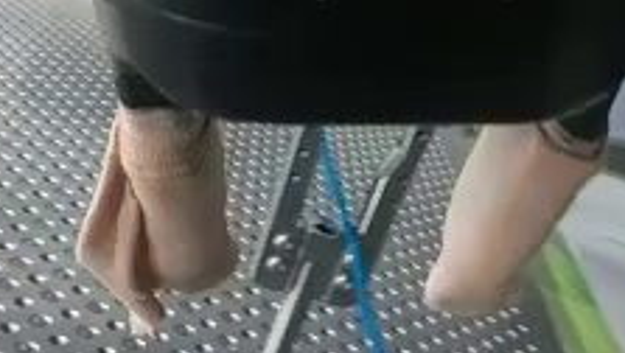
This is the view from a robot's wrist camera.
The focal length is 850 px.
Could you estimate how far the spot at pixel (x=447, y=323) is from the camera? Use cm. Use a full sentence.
The spot at pixel (x=447, y=323) lies at roughly 46.5 cm from the camera.
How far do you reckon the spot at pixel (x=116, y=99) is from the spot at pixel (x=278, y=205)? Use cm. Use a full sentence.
In the real scene, the spot at pixel (x=116, y=99) and the spot at pixel (x=278, y=205) are separated by 42.5 cm, point to point.
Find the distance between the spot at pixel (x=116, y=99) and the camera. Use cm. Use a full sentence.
Seen from the camera, the spot at pixel (x=116, y=99) lies at a depth of 61.6 cm.
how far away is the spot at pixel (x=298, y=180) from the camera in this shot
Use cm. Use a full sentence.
The camera's distance to the spot at pixel (x=298, y=180) comes out to 21.5 cm.
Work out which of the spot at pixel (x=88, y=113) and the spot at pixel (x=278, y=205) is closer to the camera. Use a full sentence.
Of the spot at pixel (x=88, y=113) and the spot at pixel (x=278, y=205), the camera is closer to the spot at pixel (x=278, y=205).
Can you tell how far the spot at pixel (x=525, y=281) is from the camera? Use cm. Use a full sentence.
The estimated depth of the spot at pixel (x=525, y=281) from the camera is 55.4 cm.
